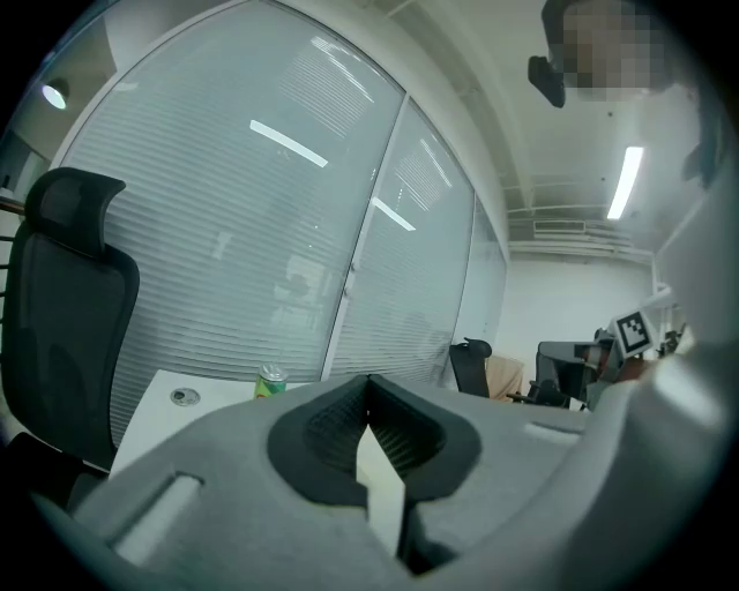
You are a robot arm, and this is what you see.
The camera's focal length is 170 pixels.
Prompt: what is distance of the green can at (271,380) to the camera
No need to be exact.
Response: 29 centimeters

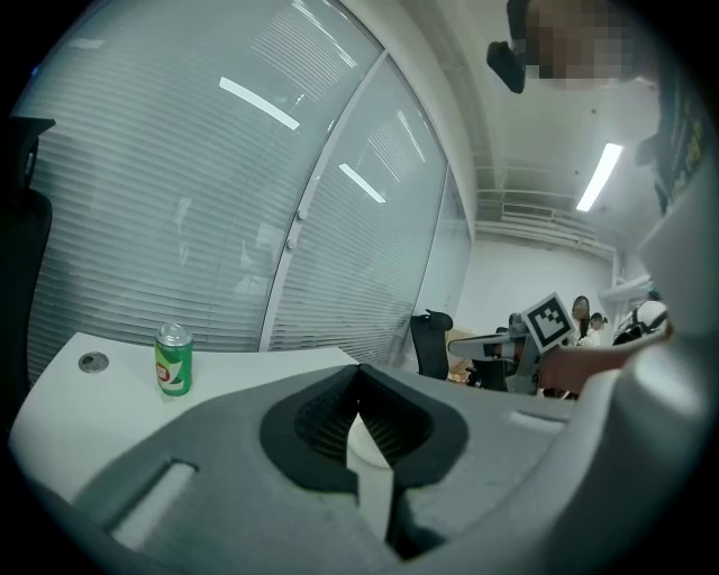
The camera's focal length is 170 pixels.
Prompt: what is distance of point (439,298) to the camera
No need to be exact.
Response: 183 centimeters

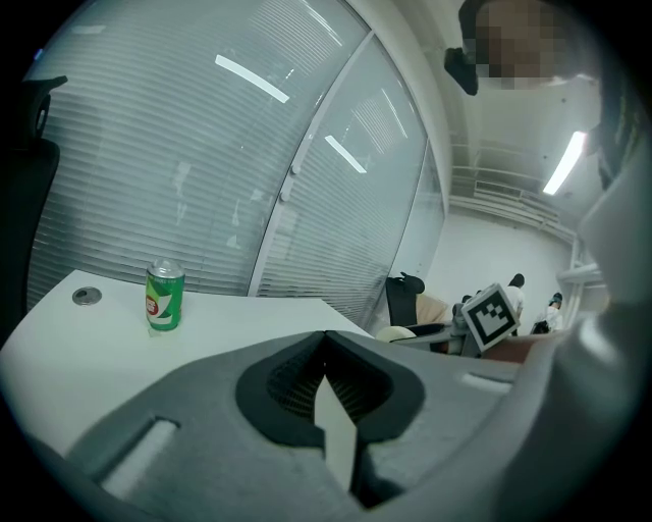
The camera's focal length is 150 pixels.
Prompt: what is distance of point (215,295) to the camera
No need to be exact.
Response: 36 centimeters

